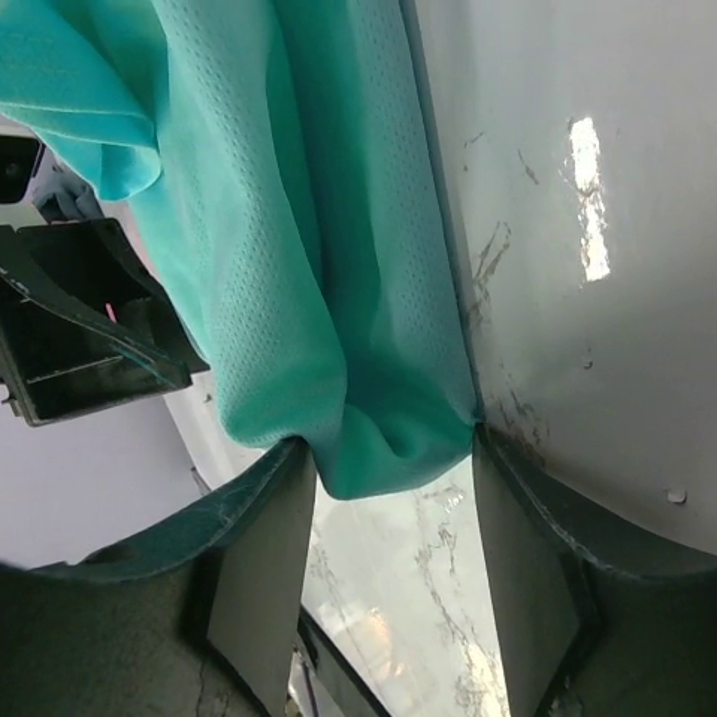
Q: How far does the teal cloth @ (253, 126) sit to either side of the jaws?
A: Left: 2.8 centimeters
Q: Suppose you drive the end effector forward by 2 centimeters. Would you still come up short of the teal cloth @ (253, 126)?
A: Yes
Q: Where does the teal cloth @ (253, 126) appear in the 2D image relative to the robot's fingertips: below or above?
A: Above
